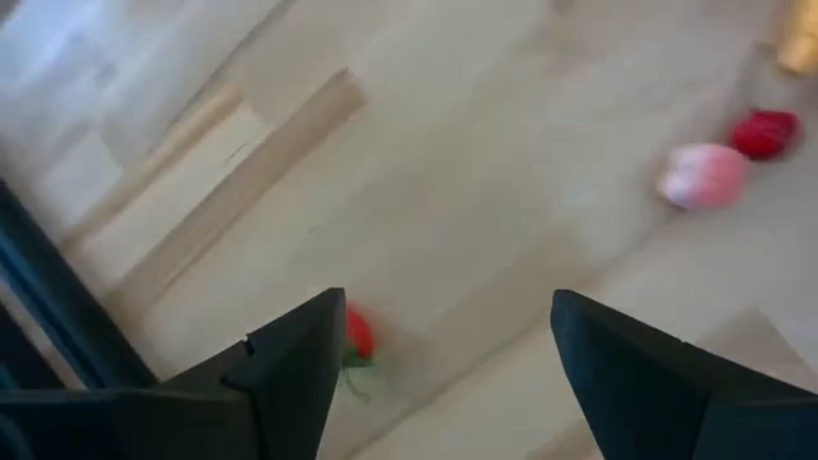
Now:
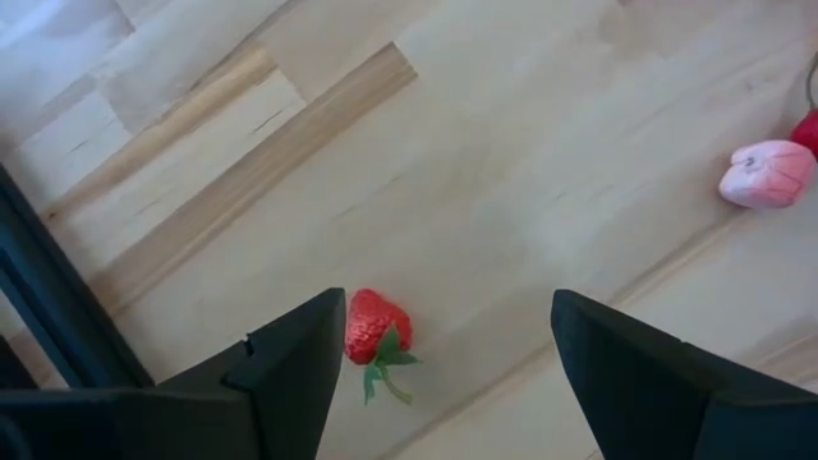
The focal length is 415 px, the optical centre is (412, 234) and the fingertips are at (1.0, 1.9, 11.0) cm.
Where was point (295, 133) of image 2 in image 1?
[265, 158]
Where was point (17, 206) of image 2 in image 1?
[36, 237]
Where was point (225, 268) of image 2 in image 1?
[216, 283]
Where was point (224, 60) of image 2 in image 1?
[197, 96]
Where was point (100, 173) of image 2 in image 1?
[101, 203]
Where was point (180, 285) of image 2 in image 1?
[178, 300]
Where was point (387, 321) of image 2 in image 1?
[350, 328]
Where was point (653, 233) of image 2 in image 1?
[600, 235]
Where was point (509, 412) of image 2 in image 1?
[472, 404]
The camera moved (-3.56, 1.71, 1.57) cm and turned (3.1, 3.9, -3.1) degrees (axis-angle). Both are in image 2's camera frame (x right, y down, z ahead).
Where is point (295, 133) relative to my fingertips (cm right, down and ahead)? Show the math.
Match in image 1: (265, 158)
Lens distortion: small
With the camera's turn undone = (265, 158) rotated by (-3.1, -3.9, 3.1) degrees = (238, 171)
Parallax in x = 238 - 295 = -57 px
Pixels from centre = 238 - 412 = -174 px
Depth = (focal length * move right - pixels from centre * move ahead) / parallax = (415 * (-3.56) - (-174) * 1.57) / (-57) = (-1477.4 - (-273.18)) / (-57) = -1204.22 / (-57) = 21.1 cm
Right of the camera = (x - centre x) * depth / focal length = (295 - 412) * 21.1 / 415 = -5.9 cm
Down from the camera = (y - centre y) * depth / focal length = (133 - 234) * 21.1 / 415 = -5.1 cm
Offset = (right, down, depth) - fingertips = (-5.9, -5.1, 21.1) - (1.0, 1.9, 11.0) = (-6.9, -7.0, 10.1) cm
Between the fingers? no
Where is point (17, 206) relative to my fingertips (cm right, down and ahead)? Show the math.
Match in image 1: (36, 237)
Lens distortion: small
With the camera's turn undone = (36, 237) rotated by (-3.1, -3.9, 3.1) degrees = (-19, 238)
Parallax in x = -19 - 17 = -36 px
Pixels from centre = -19 - 412 = -431 px
Depth = (focal length * move right - pixels from centre * move ahead) / parallax = (415 * (-3.56) - (-431) * 1.57) / (-36) = (-1477.4 - (-676.67)) / (-36) = -800.73 / (-36) = 22.2 cm
Right of the camera: about -21.4 cm
Down from the camera: about -1.5 cm
Offset = (right, down, depth) - fingertips = (-21.4, -1.5, 22.2) - (1.0, 1.9, 11.0) = (-22.4, -3.4, 11.2) cm
Between the fingers? no
